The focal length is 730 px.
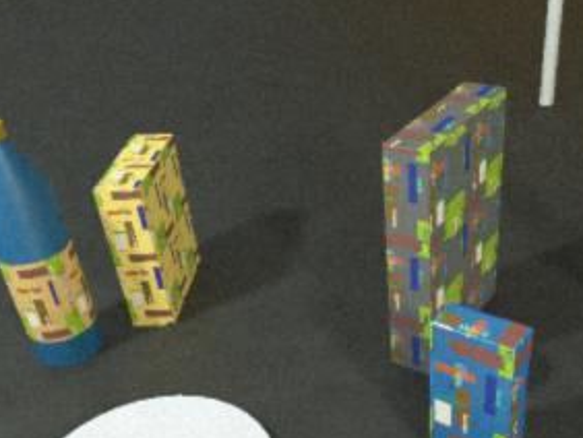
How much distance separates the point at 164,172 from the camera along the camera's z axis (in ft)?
3.34

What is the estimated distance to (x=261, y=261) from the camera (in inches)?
44.70

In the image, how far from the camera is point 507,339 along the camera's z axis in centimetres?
63.2

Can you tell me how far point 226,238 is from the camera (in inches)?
47.66

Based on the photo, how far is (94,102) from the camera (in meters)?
1.88

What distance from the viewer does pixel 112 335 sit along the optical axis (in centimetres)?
100.6

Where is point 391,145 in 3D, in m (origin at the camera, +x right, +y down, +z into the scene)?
(0.102, -0.072, 0.746)

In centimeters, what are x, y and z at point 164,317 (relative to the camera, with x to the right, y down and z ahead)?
(-17.4, 13.6, 100.7)

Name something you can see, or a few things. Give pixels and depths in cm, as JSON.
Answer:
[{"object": "box", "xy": [478, 389], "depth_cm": 66.6}, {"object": "bottle", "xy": [34, 251], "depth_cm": 88.2}]

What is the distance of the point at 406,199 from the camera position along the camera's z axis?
76.4cm

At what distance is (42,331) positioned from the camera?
0.93 m
